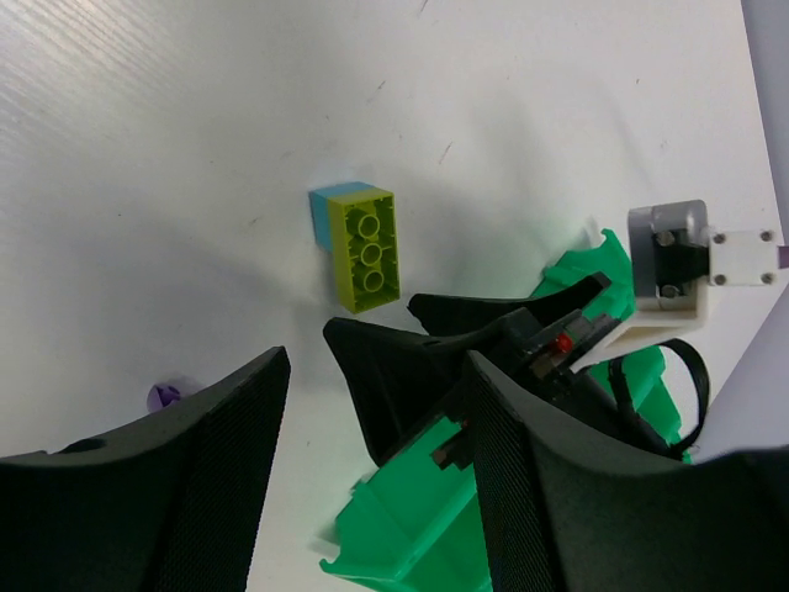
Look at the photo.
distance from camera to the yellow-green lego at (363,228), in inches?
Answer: approximately 10.4 in
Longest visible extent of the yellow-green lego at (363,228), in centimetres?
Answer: approximately 7.2 cm
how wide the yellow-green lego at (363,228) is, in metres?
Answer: approximately 0.036 m
